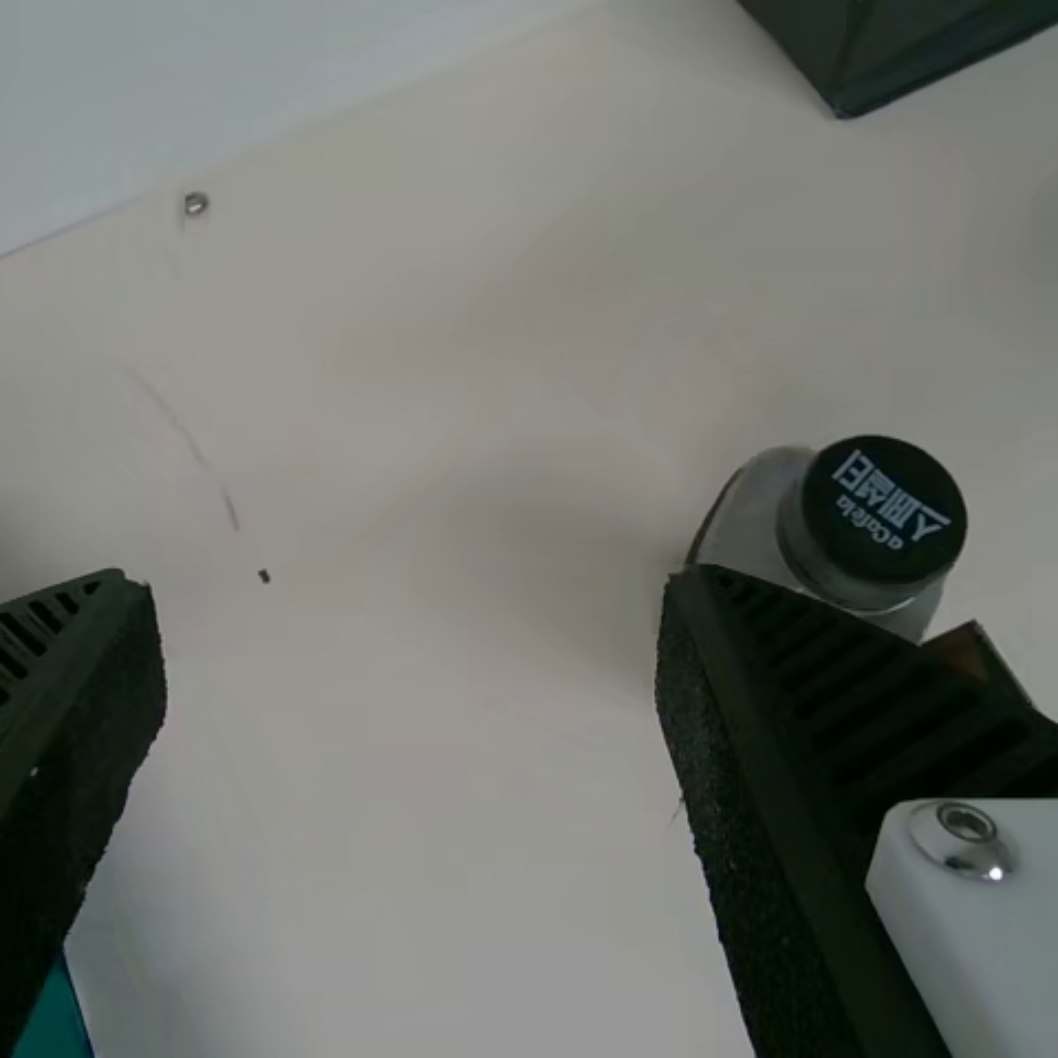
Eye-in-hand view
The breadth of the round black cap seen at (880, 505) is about 37mm.
